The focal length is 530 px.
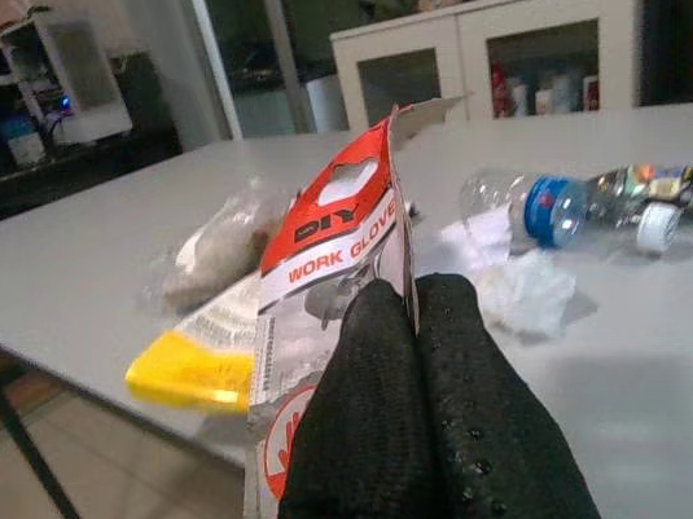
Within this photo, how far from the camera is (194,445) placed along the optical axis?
0.267 metres

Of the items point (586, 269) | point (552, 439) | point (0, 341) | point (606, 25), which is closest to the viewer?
point (552, 439)

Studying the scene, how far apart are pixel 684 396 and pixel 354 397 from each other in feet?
0.702

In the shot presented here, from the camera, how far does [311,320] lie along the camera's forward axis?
0.454 feet

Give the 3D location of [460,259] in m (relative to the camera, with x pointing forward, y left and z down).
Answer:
(0.338, -0.073, 0.000)

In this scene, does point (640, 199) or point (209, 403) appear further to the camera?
point (640, 199)

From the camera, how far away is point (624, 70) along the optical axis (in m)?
1.013

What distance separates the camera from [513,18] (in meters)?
1.097

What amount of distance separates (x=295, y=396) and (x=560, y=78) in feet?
4.072

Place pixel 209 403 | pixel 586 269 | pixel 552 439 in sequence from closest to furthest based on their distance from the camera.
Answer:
pixel 552 439 < pixel 209 403 < pixel 586 269

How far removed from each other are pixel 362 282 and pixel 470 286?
4.0 cm

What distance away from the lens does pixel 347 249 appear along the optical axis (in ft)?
0.460

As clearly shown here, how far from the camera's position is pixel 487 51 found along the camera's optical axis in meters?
1.165

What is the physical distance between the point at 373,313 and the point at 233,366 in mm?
191

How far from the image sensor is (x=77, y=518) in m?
0.962

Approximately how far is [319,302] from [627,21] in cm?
109.5

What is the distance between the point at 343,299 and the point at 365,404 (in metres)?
0.071

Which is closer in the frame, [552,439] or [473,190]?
[552,439]

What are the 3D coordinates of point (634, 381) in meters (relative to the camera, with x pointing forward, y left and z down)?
(0.233, -0.130, 0.055)

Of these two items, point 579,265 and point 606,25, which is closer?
point 579,265

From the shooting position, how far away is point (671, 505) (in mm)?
176

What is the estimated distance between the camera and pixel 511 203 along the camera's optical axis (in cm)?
36.2

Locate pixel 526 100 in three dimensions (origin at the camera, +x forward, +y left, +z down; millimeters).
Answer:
(1225, -421, -373)
